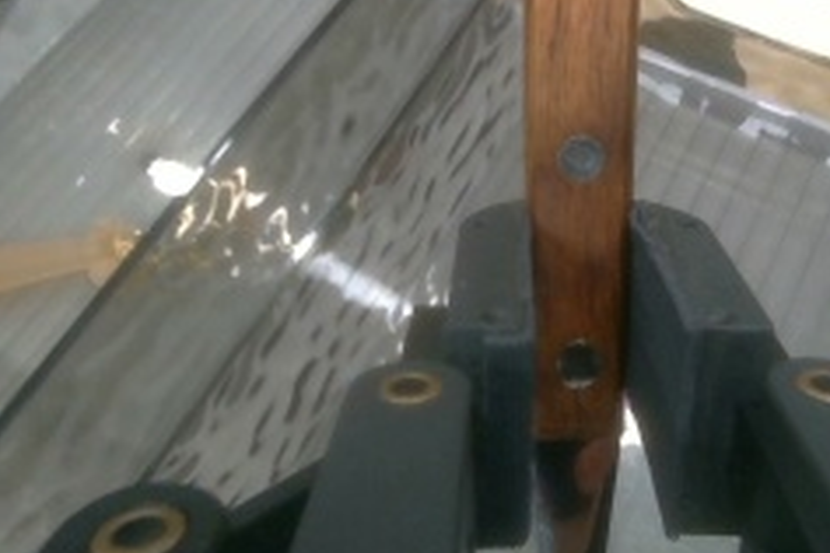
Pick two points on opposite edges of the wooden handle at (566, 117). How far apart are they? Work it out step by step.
True size ≈ 1.2 cm
Opposite edges: (527, 117), (632, 117)
Size in the image = 632 − 527 = 105 px
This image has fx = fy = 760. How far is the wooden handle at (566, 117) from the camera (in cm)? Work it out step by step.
Depth = focal length × true size / size in the image = 760 × 1.2 / 105 = 8.7 cm
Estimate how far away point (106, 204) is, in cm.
27.2
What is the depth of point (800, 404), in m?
0.065
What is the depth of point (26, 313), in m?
0.255
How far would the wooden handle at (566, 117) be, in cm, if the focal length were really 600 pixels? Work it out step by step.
Depth = focal length × true size / size in the image = 600 × 1.2 / 105 = 6.9 cm
